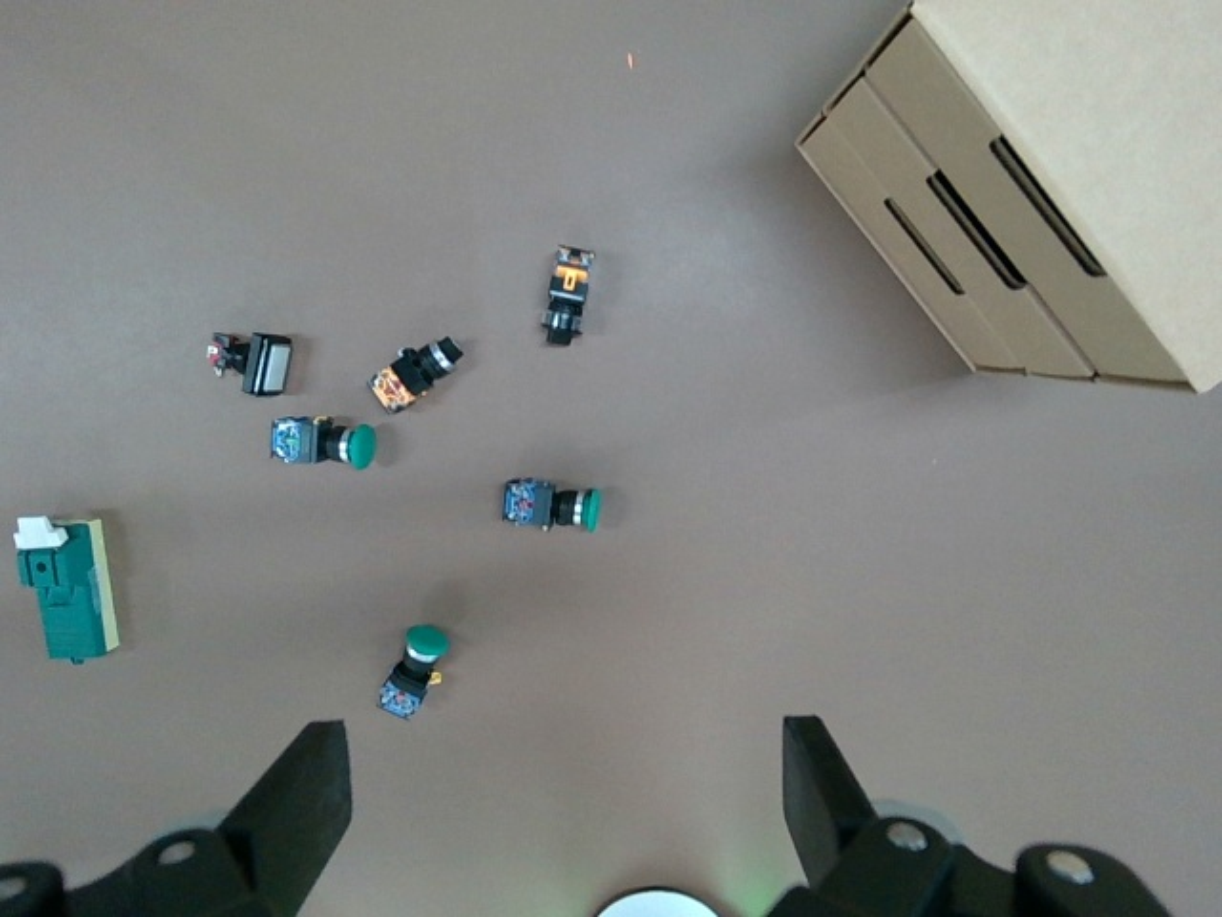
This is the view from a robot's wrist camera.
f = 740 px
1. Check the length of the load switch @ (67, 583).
about 12.5 cm
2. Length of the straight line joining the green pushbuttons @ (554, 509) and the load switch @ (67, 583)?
about 41.7 cm
